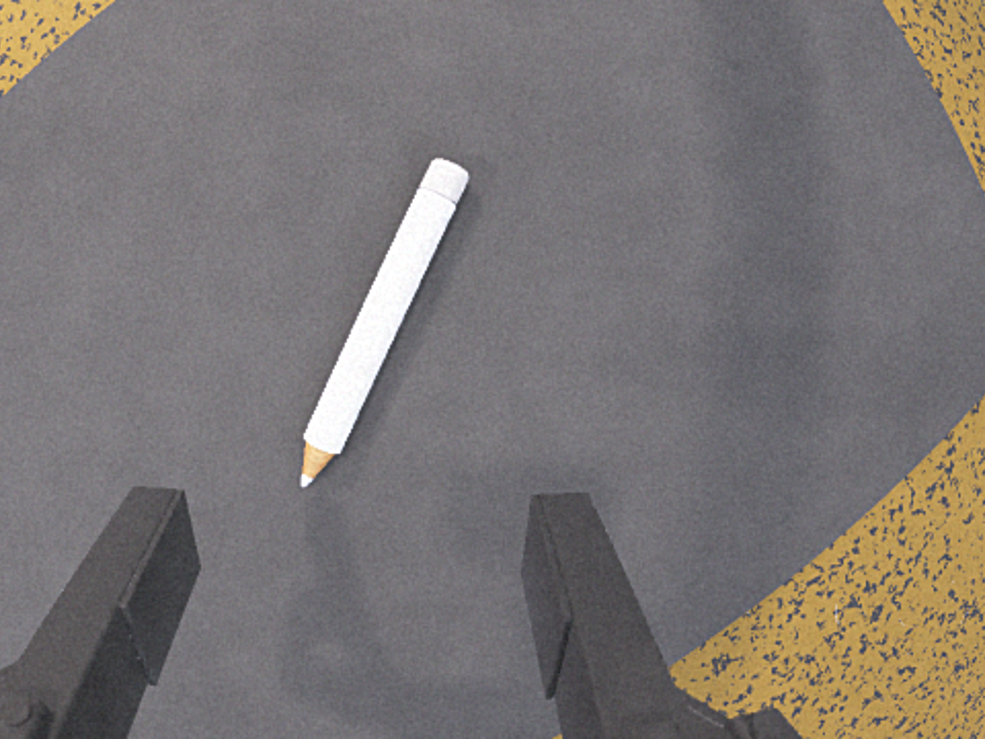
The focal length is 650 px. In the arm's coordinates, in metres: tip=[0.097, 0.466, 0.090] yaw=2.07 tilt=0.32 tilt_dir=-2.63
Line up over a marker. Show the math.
Marker: pixel (382, 315)
Going straight down, the gripper lands at: (382, 428)
Offset right in the image ≈ 0.000 m
Offset up in the image ≈ 0.040 m
Image right, in the arm's axes = (cos(yaw), sin(yaw)) = (cos(2.07), sin(2.07)) = (-0.479, 0.878)
Image up, in the arm's axes = (-sin(yaw), cos(yaw)) = (-0.878, -0.479)
Move = offset right × image right + offset up × image up = 0.000 × (-0.479, 0.878) + 0.040 × (-0.878, -0.479) = (-0.035, -0.019) m
Target = tip + move = (0.097, 0.466) + (-0.035, -0.019) = (0.062, 0.447) m
Distance to move = √((-0.035)² + (-0.019)²) = 0.040 m
Lined up to begin with (within 0.02 m)? 0.040 ≥ 0.02, so no
